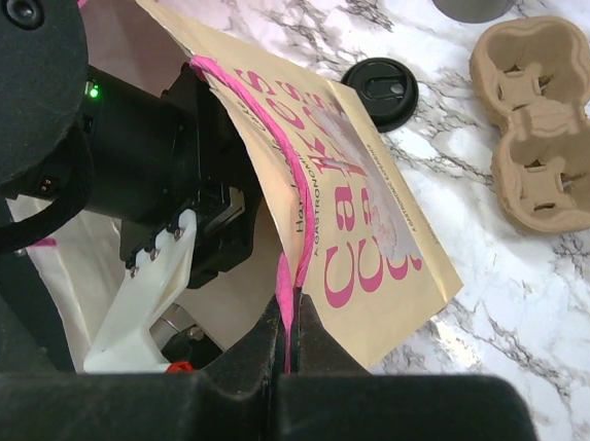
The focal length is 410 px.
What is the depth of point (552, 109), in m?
0.373
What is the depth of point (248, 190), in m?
0.180
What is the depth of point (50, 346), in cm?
44.2
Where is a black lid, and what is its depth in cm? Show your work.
Position in the image: (384, 84)
Opposite edges: (364, 61), (408, 119)
Size in pixels = √((408 − 364)² + (119 − 61)²) = 73 px
Real size ≈ 8.3 cm
Distance = focal length × real size ÷ size in pixels = 410 × 8.3 ÷ 73 = 46.6 cm
